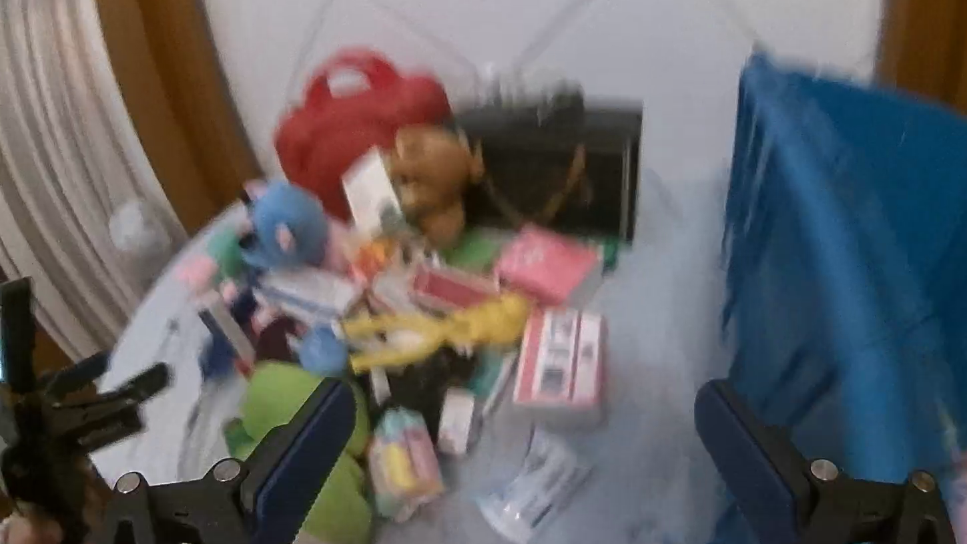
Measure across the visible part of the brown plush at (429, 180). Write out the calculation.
Actual size ≈ 12.3 cm
Endpoints: (414, 225), (447, 131)
Size in the image = √((447 - 414)² + (225 - 131)²) = 100 px
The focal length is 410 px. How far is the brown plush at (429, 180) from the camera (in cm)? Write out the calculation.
Depth = focal length · actual size / size in the image = 410 · 12.3 / 100 = 50.4 cm
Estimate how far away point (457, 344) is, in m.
0.410
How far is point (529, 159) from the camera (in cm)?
49.8
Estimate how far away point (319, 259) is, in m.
0.453
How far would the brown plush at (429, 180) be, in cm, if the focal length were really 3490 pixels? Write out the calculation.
Depth = focal length · actual size / size in the image = 3490 · 12.3 / 100 = 429.3 cm
